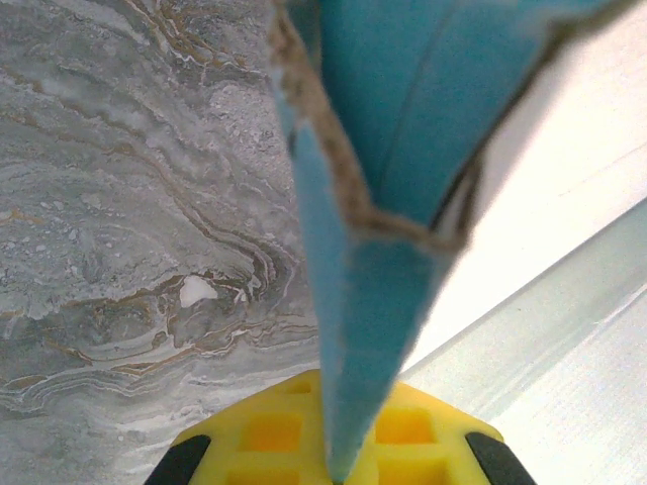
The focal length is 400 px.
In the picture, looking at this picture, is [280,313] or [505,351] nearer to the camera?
[280,313]

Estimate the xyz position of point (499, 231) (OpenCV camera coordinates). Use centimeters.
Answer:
(15.0, -1.0, 34.7)

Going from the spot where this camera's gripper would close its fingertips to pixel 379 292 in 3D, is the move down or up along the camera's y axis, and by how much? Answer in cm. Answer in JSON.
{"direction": "up", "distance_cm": 2.9}

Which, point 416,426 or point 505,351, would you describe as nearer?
point 416,426

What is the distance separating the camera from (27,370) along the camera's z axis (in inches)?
7.94

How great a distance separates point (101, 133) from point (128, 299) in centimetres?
9.4

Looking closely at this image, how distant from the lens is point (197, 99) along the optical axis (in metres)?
0.24

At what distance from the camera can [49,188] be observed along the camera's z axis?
0.21 m

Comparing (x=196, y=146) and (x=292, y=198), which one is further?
(x=292, y=198)

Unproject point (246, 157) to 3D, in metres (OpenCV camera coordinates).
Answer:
(-0.053, -0.055, 0.255)

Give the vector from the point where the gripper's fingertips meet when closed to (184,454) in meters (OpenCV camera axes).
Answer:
(-0.023, -0.003, -0.034)

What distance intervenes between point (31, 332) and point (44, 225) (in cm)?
5.6

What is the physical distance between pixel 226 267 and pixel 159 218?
0.161 ft

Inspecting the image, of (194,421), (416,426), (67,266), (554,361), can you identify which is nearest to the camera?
(416,426)

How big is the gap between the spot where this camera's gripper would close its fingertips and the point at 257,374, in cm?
17.4

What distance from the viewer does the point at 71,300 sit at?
0.692ft

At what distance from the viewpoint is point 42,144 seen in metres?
0.21

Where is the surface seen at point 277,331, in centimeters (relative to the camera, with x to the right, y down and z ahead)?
(-3.3, 5.8, 26.0)

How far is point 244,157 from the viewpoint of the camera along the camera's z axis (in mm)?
254

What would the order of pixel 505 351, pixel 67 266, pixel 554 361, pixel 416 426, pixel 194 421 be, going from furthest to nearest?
pixel 554 361
pixel 505 351
pixel 194 421
pixel 67 266
pixel 416 426

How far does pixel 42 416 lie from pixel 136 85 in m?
0.19

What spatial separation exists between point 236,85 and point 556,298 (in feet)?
1.12

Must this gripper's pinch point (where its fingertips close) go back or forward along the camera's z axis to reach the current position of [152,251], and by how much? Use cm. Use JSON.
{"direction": "forward", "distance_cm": 13.6}

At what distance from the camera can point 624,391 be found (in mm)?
419

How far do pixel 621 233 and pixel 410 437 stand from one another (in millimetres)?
469

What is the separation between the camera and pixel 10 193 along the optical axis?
20.1 cm

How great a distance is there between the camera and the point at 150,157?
9.07 inches
